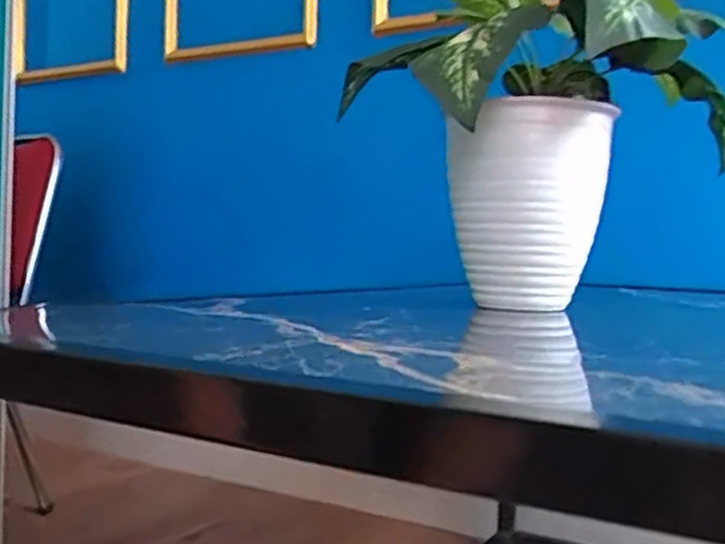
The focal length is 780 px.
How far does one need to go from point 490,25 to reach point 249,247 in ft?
4.53

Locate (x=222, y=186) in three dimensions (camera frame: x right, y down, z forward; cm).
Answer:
(-36.7, -22.3, 204.2)

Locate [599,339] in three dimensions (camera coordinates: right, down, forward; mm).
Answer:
(427, 121, 1405)

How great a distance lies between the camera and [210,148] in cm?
207.7

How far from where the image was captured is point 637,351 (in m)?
1.35

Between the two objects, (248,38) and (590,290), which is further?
(248,38)

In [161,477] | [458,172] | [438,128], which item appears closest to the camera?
[458,172]

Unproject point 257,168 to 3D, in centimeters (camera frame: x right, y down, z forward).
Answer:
(-26.9, -26.3, 199.2)

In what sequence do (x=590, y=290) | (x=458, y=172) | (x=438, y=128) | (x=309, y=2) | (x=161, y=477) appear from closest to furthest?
(x=458, y=172) < (x=590, y=290) < (x=438, y=128) < (x=309, y=2) < (x=161, y=477)

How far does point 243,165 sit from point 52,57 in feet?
2.57

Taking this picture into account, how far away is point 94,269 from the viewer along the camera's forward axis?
2.09 metres

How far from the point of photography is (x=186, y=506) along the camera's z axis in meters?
2.10

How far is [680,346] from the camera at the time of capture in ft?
4.15

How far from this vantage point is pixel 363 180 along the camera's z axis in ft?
5.80

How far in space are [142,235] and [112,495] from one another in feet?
2.29

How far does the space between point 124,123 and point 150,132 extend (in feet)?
0.28

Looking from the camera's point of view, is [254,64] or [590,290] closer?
[590,290]

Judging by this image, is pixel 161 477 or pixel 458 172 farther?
pixel 161 477

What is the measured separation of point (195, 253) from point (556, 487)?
3.776 ft

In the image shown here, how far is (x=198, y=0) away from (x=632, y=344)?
4.763 ft

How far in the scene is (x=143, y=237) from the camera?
2.11 m

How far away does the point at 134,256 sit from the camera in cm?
210.0

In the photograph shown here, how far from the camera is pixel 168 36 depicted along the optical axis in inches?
84.09
